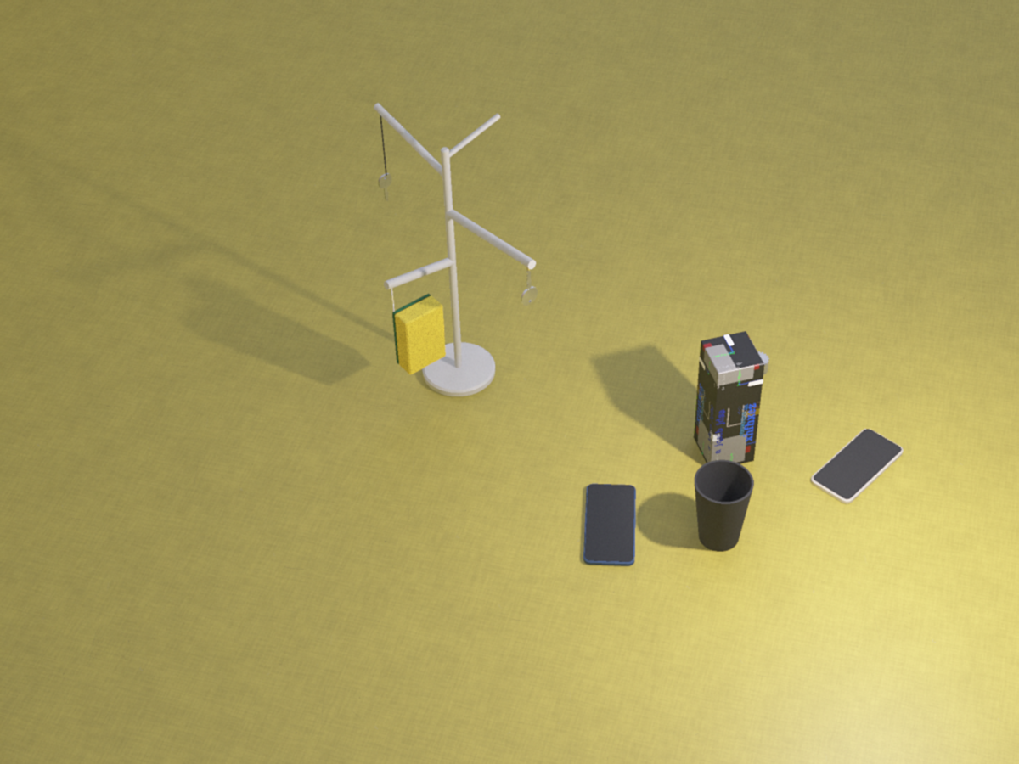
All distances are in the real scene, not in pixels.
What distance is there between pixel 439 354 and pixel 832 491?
0.60m

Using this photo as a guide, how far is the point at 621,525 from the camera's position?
233.8cm

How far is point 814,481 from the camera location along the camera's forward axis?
238.9 cm

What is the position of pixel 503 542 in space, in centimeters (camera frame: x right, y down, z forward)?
(-0.8, 22.3, 233.2)

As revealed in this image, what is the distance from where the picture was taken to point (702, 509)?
7.407 feet

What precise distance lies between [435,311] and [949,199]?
3.235 ft

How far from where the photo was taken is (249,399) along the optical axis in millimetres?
2549

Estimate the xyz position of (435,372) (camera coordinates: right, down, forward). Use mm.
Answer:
(-113, -15, 2561)

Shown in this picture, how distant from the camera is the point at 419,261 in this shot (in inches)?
109.11

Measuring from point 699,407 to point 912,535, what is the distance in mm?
345

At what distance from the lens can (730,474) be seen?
228.9cm

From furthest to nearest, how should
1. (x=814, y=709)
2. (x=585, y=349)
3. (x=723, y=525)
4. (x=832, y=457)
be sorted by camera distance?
(x=585, y=349), (x=832, y=457), (x=723, y=525), (x=814, y=709)

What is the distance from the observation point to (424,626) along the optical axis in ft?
7.32

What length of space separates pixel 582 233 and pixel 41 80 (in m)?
1.12

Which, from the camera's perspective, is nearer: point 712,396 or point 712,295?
point 712,396

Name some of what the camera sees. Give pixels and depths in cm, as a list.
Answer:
- cup (722, 502): 222.5 cm

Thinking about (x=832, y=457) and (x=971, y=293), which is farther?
(x=971, y=293)

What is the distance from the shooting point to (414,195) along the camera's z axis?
9.505ft
